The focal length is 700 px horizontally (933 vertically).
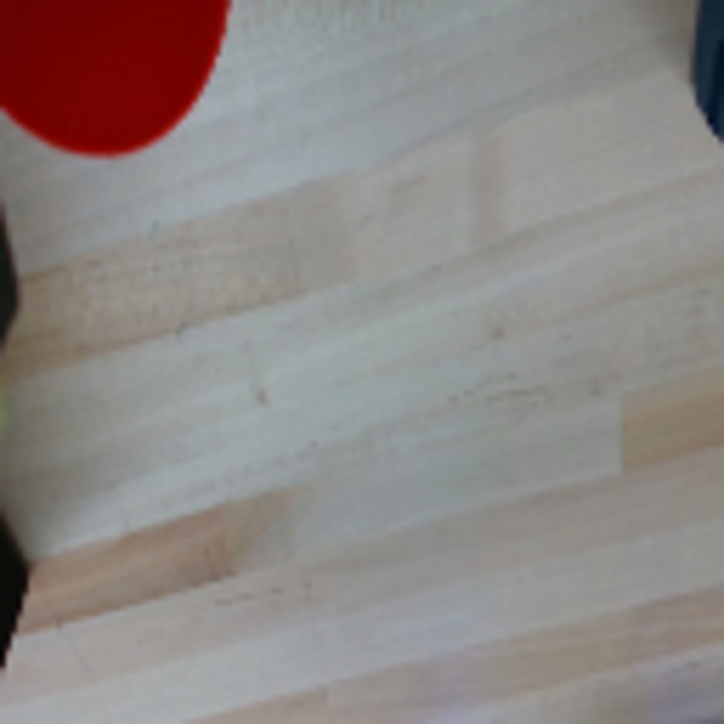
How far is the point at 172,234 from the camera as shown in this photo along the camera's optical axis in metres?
0.277

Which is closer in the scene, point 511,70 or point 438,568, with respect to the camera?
point 511,70

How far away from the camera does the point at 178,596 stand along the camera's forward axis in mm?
358

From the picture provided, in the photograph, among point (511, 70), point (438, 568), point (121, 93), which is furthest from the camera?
point (438, 568)

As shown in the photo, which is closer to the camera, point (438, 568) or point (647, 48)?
point (647, 48)

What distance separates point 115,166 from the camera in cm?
26.5

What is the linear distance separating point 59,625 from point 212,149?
21.2 cm

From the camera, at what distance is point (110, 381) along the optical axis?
0.303m

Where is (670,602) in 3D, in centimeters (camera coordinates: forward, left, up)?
(38.0, -16.5, -9.8)

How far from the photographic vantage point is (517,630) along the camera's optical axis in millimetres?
382

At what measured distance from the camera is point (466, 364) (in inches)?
12.21

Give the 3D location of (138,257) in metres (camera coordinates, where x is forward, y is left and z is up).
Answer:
(0.280, 0.089, 0.031)

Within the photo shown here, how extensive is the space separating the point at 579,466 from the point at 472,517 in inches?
2.16

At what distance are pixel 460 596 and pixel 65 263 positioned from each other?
22.8 centimetres

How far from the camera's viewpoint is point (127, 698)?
386 millimetres

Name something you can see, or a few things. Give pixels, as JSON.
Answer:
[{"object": "red cup", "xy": [98, 59]}]

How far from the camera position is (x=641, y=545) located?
361 millimetres
